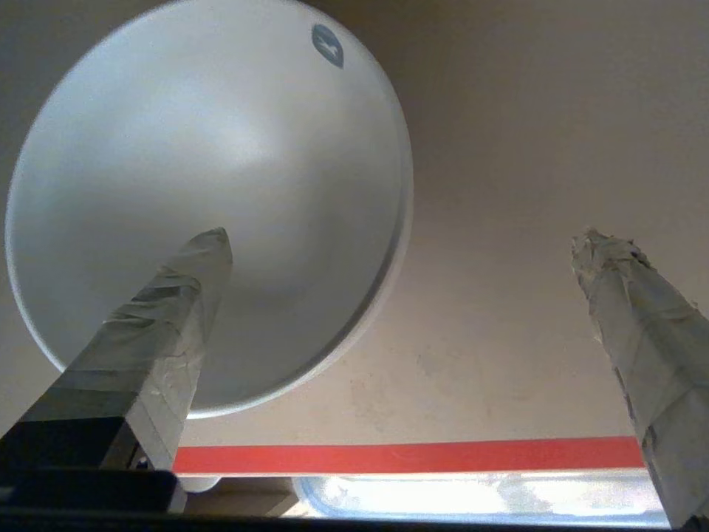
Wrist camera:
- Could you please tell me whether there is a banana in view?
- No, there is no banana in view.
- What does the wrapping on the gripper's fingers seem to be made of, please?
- Tape
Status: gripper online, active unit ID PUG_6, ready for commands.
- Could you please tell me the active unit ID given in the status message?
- PUG_6
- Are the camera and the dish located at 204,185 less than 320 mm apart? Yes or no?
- Yes.
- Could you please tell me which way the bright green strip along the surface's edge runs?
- The strip is actually red rather than green, and it runs roughly horizontally across the lower part of the photo.
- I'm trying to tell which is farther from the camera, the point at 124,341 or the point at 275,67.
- The point at 275,67.
